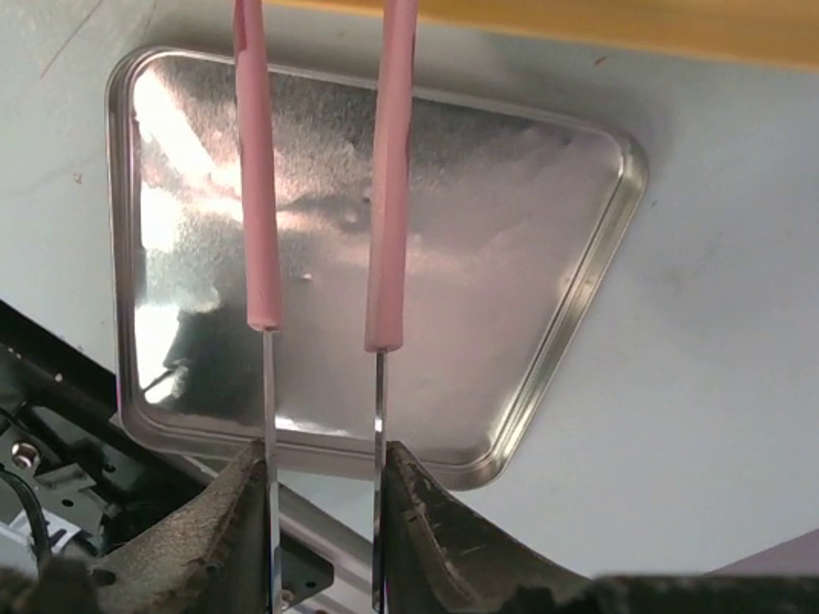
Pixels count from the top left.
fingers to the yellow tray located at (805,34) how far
About 19.9 centimeters

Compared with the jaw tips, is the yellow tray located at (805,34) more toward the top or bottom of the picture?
Top

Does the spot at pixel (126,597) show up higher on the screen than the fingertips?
No

